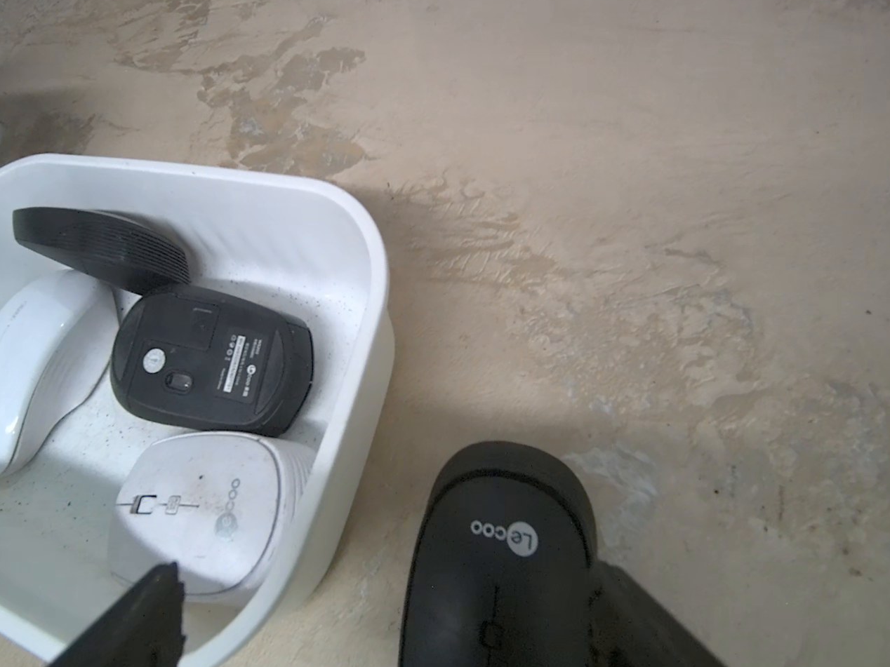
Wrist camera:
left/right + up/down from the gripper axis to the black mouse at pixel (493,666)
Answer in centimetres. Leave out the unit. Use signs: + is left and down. (-3.1, 5.9)
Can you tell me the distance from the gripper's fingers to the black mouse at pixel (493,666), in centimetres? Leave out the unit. 7.0
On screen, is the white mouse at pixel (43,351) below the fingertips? no
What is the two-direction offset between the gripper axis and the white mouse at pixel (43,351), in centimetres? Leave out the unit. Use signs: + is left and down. (17.1, 2.7)
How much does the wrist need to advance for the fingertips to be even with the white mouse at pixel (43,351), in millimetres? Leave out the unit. 141
